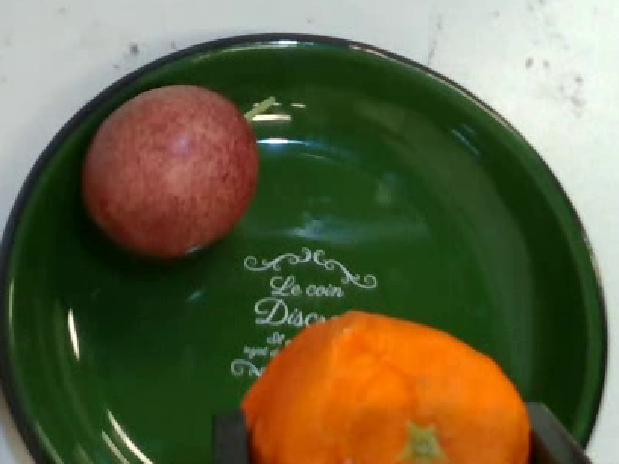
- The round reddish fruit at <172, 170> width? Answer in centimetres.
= 6.3
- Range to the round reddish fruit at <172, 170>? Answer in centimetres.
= 31.7
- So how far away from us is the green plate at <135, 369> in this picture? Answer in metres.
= 0.346
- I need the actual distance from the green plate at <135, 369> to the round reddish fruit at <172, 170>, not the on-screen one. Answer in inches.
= 3.1
